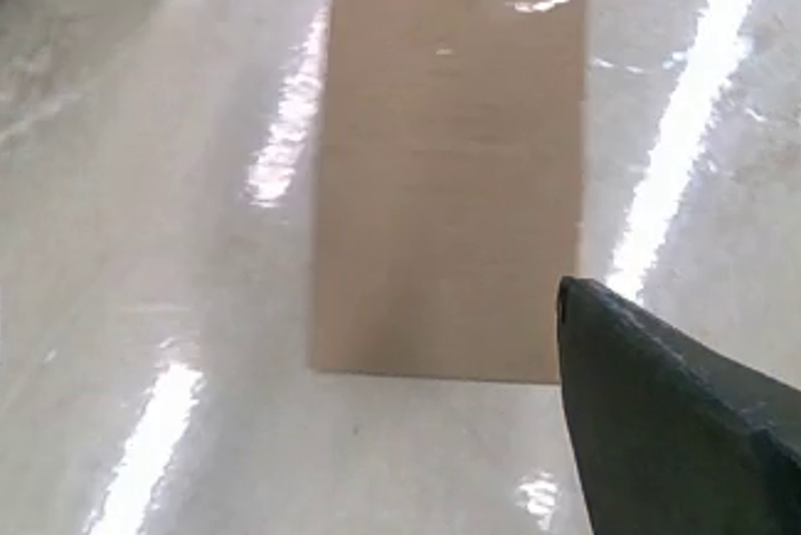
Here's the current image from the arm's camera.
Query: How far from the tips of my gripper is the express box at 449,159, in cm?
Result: Distance is 8.4 centimeters.
